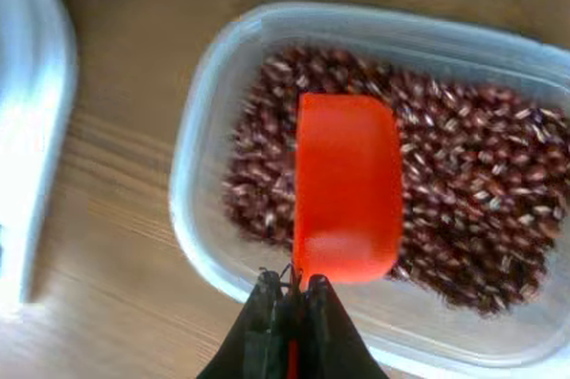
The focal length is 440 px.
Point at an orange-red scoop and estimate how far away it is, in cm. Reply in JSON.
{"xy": [348, 153], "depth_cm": 11.0}
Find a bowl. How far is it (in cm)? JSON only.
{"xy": [429, 339], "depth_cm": 15.7}
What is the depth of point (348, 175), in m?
0.11
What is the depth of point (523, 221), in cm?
16.4
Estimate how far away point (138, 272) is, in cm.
26.7
